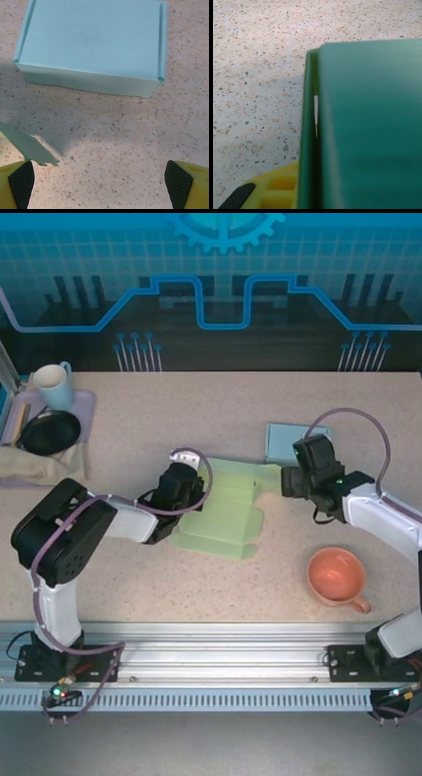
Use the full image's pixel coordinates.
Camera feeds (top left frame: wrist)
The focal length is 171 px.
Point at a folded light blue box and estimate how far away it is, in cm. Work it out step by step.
Position in the image: (92, 43)
Opposite edges: (16, 43), (166, 49)
Span in the image = sqrt((166 - 16)**2 + (49 - 43)**2) = 150 px
Real span ~ 15.5 cm
Depth = focal length * real span / span in the image = 171 * 15.5 / 150 = 17.7 cm
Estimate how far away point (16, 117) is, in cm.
19.6
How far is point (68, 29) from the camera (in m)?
0.18
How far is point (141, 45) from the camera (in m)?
0.18
